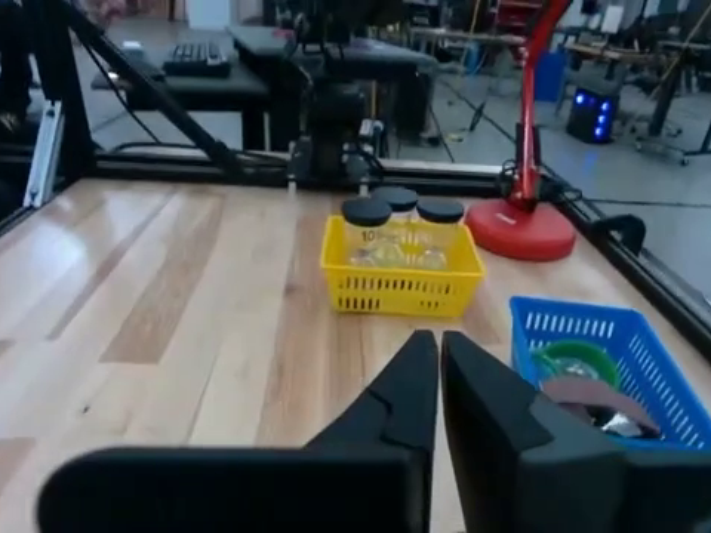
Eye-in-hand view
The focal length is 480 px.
the point at column 582, row 416 depth estimate: 29.4 centimetres
which nearer the point at column 414, row 354 or the brownish bar at pixel column 593, row 393: the point at column 414, row 354
proximity winner the point at column 448, row 361 vs the point at column 696, row 385: the point at column 448, row 361
